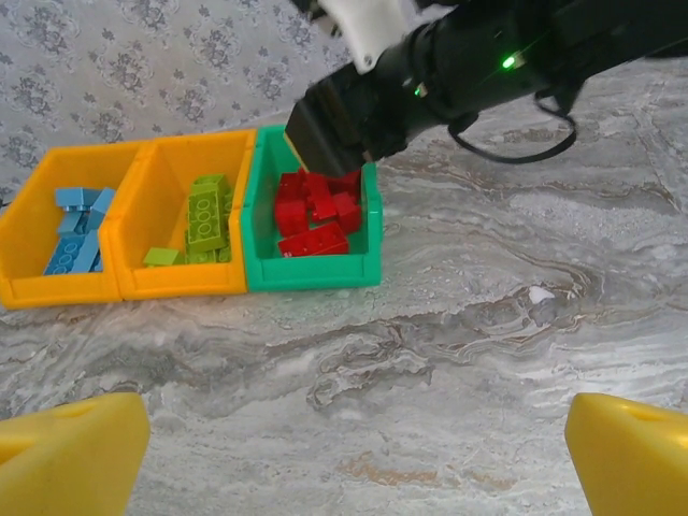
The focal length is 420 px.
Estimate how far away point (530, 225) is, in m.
0.435
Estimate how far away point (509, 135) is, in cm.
52.9
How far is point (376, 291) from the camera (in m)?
0.402
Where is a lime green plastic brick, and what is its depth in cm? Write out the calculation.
Position in the image: (158, 257)
Opposite edges: (146, 256), (183, 256)
Apparent size = 183 - 146 = 37 px
True size ≈ 3.5 cm
Depth = focal length * true size / apparent size = 420 * 3.5 / 37 = 39.7 cm
